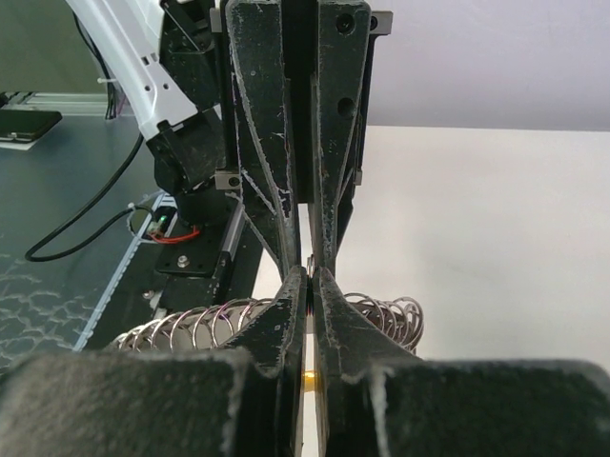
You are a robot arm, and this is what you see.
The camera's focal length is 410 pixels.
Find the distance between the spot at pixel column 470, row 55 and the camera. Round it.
~65 cm
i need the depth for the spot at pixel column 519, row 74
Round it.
~66 cm
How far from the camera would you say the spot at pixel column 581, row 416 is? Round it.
~3 cm
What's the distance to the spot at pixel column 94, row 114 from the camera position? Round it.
~76 cm
